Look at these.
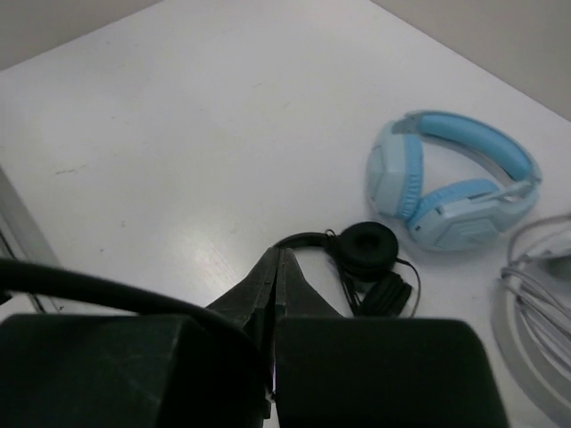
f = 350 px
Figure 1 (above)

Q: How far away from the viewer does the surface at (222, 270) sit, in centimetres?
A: 41.6 cm
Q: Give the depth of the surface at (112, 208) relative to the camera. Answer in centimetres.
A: 45.3 cm
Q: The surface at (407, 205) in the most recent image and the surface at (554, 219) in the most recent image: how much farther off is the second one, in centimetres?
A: 7.8 cm
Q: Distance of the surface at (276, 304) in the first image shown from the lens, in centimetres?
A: 8.7 cm
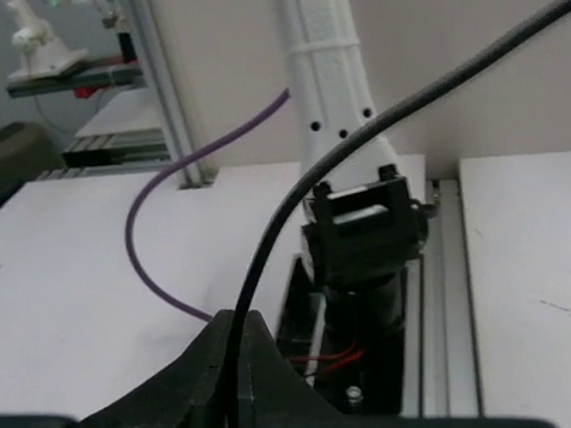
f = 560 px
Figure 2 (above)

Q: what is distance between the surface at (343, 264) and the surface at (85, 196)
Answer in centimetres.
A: 52.5 cm
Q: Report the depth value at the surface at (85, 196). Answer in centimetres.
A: 78.8 cm
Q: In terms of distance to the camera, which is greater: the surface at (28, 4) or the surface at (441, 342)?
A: the surface at (28, 4)
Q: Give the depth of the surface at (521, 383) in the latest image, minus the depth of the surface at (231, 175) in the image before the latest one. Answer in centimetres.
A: -7.5 cm
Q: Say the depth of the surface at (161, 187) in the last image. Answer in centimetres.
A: 76.2 cm
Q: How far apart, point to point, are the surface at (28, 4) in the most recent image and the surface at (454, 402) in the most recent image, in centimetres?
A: 121.0 cm
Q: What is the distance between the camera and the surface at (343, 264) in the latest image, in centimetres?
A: 38.3 cm
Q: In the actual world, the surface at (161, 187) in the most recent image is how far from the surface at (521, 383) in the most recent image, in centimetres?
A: 52.1 cm
